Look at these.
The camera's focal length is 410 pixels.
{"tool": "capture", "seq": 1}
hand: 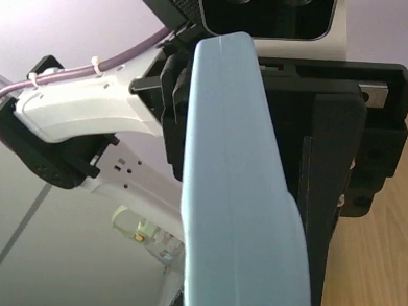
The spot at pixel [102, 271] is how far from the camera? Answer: ~47.8 inches
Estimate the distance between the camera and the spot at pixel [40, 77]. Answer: ~17.0 inches
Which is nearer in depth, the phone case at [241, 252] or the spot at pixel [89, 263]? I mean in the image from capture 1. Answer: the phone case at [241, 252]
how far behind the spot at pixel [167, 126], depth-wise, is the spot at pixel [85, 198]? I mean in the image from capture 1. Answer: ~34.8 inches
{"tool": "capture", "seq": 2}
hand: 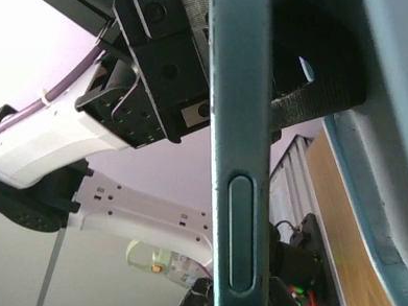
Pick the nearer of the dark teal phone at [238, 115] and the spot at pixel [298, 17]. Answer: the dark teal phone at [238, 115]
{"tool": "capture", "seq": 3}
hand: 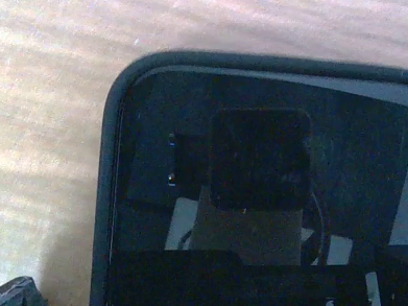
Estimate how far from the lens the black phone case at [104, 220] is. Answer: ~3.6 inches
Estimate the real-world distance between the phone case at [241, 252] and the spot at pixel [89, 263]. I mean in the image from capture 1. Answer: ~48.7 inches
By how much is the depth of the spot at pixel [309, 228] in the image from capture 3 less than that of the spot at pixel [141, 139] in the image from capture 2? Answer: 8.8 inches
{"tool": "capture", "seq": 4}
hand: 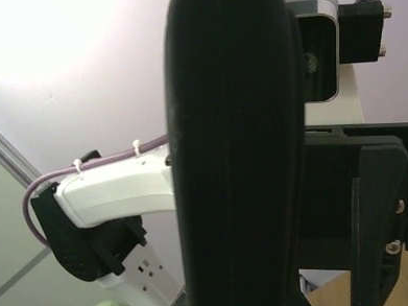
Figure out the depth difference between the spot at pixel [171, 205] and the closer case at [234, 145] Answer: ~12.8 inches
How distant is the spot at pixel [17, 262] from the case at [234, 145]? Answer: ~43.1 inches
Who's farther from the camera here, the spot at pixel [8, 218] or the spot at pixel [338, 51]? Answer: the spot at pixel [8, 218]
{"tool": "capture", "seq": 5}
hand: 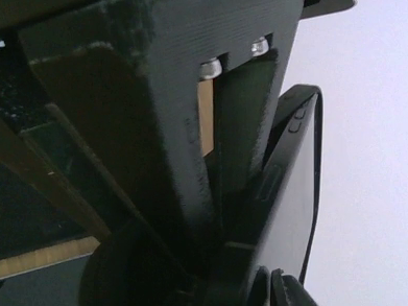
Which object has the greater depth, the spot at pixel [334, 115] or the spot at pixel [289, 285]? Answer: the spot at pixel [334, 115]
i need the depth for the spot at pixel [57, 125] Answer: ~3.2 inches
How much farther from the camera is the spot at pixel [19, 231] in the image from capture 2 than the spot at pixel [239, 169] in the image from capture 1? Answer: 38.2 inches
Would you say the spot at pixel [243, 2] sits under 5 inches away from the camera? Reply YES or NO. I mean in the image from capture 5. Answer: YES
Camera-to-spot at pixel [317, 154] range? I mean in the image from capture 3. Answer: ~3.4 inches
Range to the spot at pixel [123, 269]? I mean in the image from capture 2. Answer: ~43.2 inches
